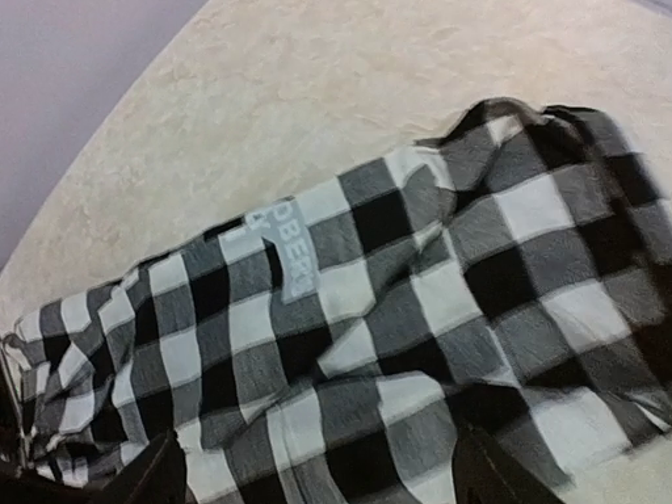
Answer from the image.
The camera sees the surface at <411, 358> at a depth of 0.27 m.
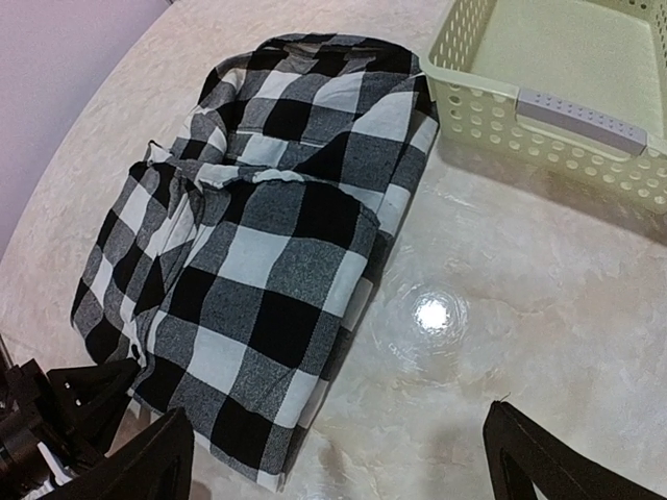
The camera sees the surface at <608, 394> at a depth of 0.17 m.
